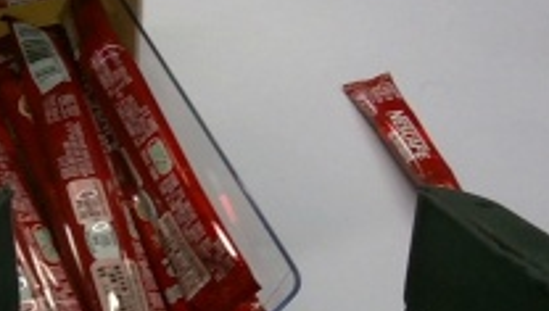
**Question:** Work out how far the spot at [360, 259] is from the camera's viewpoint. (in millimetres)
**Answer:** 247 millimetres.

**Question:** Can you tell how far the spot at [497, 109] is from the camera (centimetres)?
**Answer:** 34.6 centimetres.

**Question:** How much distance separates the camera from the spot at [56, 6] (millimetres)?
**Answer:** 222 millimetres.

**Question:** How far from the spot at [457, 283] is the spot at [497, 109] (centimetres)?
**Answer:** 27.6 centimetres.

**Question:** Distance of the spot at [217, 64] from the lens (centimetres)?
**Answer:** 33.5 centimetres.

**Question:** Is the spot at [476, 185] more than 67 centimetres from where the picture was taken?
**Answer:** No.

